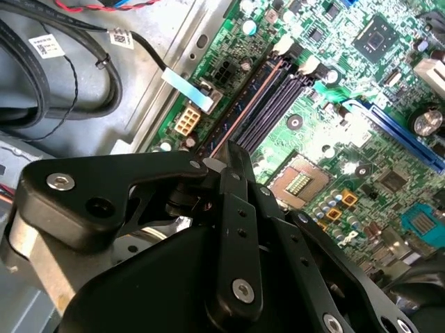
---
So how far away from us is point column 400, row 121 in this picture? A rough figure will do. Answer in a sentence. Along the camera's viewing axis, point column 400, row 121 is 21 centimeters out.
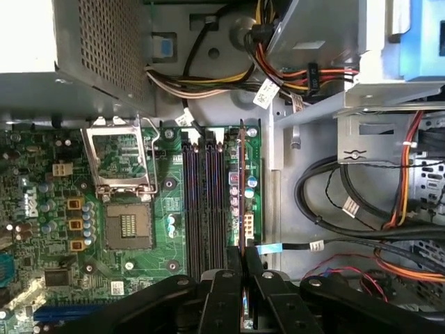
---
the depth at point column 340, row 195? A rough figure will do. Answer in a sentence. From the viewpoint of this photo, point column 340, row 195 is 26 centimeters away.
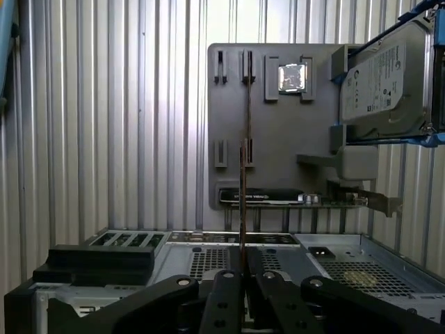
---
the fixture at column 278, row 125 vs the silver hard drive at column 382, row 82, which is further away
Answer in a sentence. Of the fixture at column 278, row 125 and the silver hard drive at column 382, row 82, the one farther from the camera is the fixture.
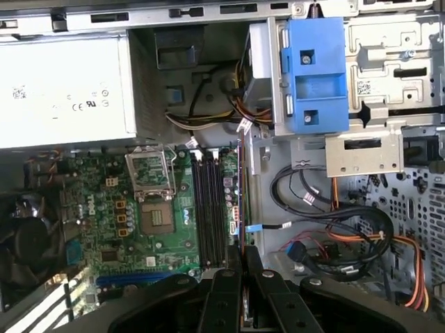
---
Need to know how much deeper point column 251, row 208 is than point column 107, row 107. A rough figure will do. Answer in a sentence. How much farther point column 251, row 208 is than point column 107, row 107 from the camera: 15 centimeters.
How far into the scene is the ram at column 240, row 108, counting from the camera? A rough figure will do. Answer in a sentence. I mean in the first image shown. Along the camera's viewing axis, the ram at column 240, row 108 is 17 centimeters out.
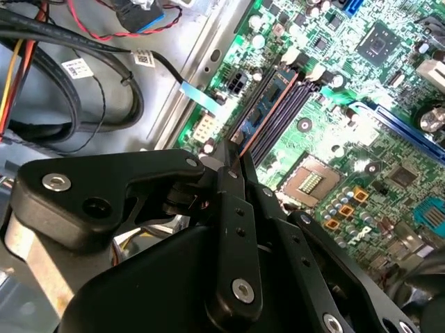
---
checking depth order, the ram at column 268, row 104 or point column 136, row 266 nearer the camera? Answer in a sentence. In this photo, of the ram at column 268, row 104 and point column 136, row 266, the one closer to the camera is point column 136, row 266.
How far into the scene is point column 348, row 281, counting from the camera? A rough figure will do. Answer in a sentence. The depth of point column 348, row 281 is 9 centimeters.
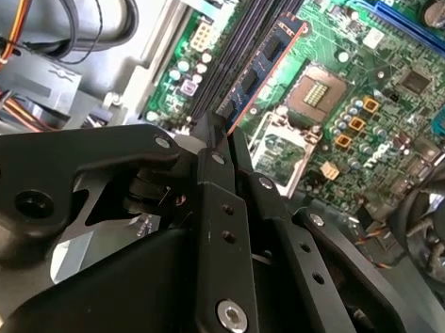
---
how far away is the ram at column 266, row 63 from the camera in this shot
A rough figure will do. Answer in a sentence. The distance between the lens and the ram at column 266, row 63 is 16 centimeters.
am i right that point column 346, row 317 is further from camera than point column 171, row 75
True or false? False
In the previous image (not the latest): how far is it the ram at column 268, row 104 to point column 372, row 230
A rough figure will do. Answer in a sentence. The actual distance between the ram at column 268, row 104 and point column 372, row 230 is close to 19 centimeters.
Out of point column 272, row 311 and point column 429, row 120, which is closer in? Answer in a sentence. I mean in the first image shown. Out of point column 272, row 311 and point column 429, row 120, closest to the camera is point column 272, row 311.
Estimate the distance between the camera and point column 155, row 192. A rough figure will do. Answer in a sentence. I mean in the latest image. Looking through the camera, point column 155, row 192 is about 11 centimeters away.
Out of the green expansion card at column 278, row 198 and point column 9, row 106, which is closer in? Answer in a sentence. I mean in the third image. Of the green expansion card at column 278, row 198 and point column 9, row 106, the camera is closer to the green expansion card at column 278, row 198.
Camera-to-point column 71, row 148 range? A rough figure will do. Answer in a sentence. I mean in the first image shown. Along the camera's viewing axis, point column 71, row 148 is 22 centimeters out.
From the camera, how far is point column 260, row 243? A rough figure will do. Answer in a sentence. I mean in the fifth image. From the lens, point column 260, row 243 is about 10 centimeters away.
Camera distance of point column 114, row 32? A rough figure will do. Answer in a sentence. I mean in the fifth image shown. Point column 114, row 32 lies at roughly 19 centimeters from the camera.
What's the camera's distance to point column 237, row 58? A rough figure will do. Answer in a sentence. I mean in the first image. The picture puts point column 237, row 58 at a depth of 18 centimeters.
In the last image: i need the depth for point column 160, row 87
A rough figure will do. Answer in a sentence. In camera coordinates, point column 160, row 87 has a depth of 30 centimeters.
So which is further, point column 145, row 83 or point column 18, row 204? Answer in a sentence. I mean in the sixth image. Measured from the camera, the farther of point column 145, row 83 and point column 18, row 204 is point column 145, row 83.
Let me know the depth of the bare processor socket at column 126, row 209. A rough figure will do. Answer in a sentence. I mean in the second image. Looking through the camera, the bare processor socket at column 126, row 209 is about 24 centimeters away.
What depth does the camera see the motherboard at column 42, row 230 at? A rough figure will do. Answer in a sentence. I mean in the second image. The picture puts the motherboard at column 42, row 230 at a depth of 23 centimeters.
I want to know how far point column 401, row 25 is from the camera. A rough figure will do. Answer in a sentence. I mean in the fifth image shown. The distance from the camera to point column 401, row 25 is 18 centimeters.
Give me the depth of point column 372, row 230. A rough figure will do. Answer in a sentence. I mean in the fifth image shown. Looking through the camera, point column 372, row 230 is about 27 centimeters away.
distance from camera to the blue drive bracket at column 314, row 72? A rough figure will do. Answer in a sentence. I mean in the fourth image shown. Measured from the camera, the blue drive bracket at column 314, row 72 is 20 centimeters away.
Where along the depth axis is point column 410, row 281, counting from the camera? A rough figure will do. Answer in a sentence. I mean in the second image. Seen from the camera, point column 410, row 281 lies at a depth of 26 centimeters.
